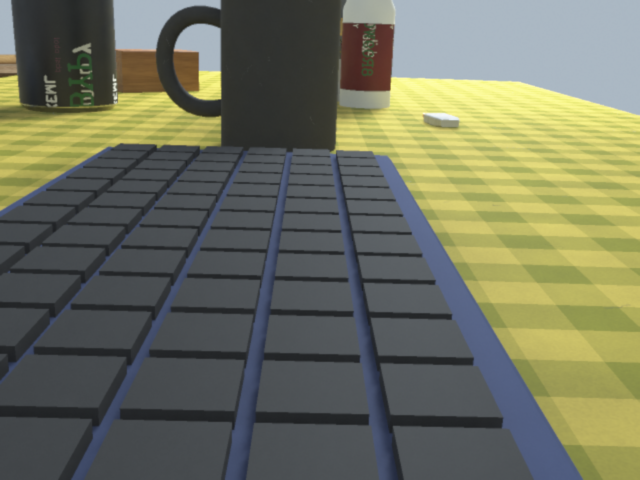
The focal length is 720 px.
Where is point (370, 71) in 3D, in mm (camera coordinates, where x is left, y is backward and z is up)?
(-45, -634, 149)

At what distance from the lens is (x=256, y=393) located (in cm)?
11.1

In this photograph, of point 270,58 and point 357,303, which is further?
point 270,58

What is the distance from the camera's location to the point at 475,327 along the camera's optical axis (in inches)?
5.48

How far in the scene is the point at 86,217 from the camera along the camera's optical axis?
0.640 feet

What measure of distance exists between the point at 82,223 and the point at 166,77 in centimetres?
23.5

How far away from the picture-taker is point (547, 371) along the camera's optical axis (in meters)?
0.153

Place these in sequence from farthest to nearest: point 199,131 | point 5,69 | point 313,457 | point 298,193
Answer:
point 5,69
point 199,131
point 298,193
point 313,457

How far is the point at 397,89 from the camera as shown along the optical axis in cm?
85.7

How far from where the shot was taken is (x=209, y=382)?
0.354 feet

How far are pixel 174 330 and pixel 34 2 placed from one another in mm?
466

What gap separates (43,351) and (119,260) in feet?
0.149

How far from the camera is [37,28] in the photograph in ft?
1.702

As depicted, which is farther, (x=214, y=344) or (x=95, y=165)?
(x=95, y=165)

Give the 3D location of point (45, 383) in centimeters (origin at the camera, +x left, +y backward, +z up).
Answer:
(4.1, -10.6, -2.1)

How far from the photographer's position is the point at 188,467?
0.087m

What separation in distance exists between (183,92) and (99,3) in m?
0.174

